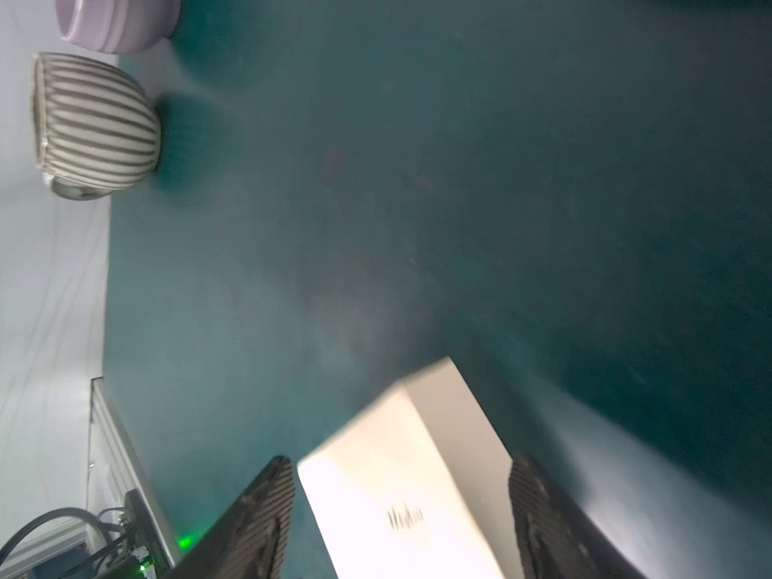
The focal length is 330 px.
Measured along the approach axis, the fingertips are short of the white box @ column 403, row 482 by 0.7 cm.
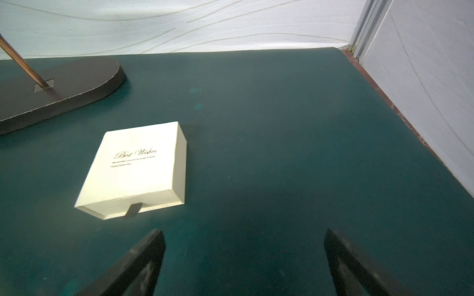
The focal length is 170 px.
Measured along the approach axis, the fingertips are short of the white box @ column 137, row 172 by 7.0 cm.
